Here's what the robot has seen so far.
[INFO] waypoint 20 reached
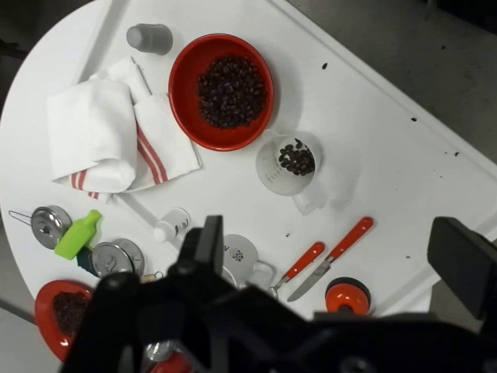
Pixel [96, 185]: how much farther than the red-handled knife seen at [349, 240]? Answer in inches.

Approximately 3.4 inches.

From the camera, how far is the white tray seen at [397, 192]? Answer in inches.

I'd estimate 21.4 inches.

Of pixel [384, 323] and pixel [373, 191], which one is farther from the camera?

Probably pixel [373, 191].

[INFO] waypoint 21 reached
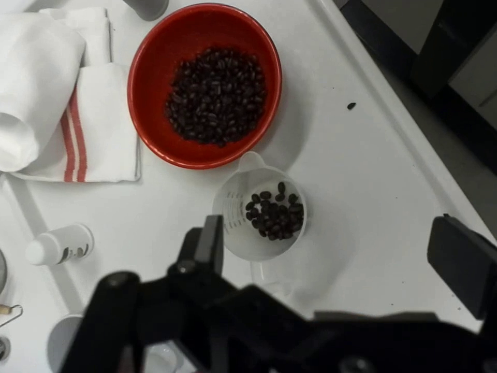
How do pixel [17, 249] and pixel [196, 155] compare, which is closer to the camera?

Pixel [196, 155].

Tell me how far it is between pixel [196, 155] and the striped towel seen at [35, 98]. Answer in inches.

roughly 7.1 inches

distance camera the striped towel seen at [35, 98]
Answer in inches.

That's 15.9 inches.

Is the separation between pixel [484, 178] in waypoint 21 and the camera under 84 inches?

yes

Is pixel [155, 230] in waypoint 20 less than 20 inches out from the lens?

no

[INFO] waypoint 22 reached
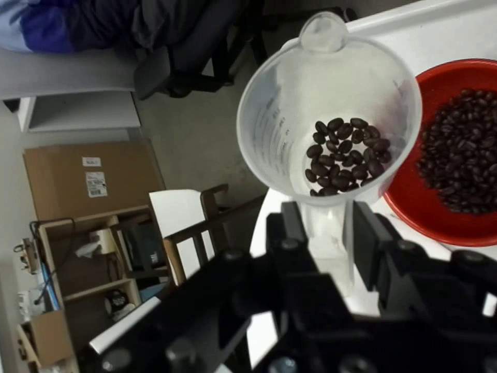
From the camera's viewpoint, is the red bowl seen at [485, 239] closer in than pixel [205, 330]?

no

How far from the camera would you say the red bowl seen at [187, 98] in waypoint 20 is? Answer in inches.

Looks like 23.3 inches.

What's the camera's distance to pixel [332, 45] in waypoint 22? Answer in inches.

7.0 inches, roughly.

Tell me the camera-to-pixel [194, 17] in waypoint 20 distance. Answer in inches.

It's roughly 22.8 inches from the lens.

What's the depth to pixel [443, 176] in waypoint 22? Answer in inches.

The depth is 15.2 inches.

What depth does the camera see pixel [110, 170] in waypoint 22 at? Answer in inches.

Its depth is about 91.3 inches.

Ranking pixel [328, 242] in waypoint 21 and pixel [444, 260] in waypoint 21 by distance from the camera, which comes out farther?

Farther: pixel [328, 242] in waypoint 21

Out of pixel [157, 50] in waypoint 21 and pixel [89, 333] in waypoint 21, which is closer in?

pixel [89, 333] in waypoint 21

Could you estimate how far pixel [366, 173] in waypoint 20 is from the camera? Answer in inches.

About 21.7 inches.

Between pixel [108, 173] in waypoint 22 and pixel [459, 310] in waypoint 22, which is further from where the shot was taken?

Pixel [108, 173] in waypoint 22, it's more distant.

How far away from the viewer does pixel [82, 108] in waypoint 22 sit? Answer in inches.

96.1 inches or so.

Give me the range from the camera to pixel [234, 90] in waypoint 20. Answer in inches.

Roughly 22.5 inches from the viewpoint.

